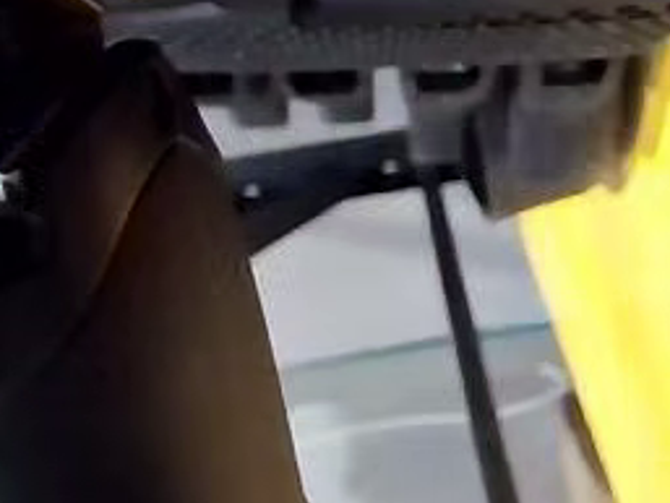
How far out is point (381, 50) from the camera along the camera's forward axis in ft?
0.277

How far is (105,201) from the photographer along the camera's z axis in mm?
63

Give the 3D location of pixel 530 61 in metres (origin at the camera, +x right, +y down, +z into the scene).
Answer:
(0.022, -0.021, 0.087)

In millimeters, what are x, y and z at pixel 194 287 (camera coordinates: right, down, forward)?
(-13, 3, 72)

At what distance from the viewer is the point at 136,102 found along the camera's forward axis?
69 mm

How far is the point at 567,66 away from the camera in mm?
108

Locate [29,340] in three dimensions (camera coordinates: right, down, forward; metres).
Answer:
(-0.020, 0.006, 0.053)

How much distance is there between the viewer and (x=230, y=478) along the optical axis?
74 mm

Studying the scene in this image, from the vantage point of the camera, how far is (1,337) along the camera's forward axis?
0.170 ft

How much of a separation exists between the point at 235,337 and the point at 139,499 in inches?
0.85

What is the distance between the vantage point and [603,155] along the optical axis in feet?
0.656

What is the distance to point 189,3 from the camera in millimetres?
78

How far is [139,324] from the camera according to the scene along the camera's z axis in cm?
6.2
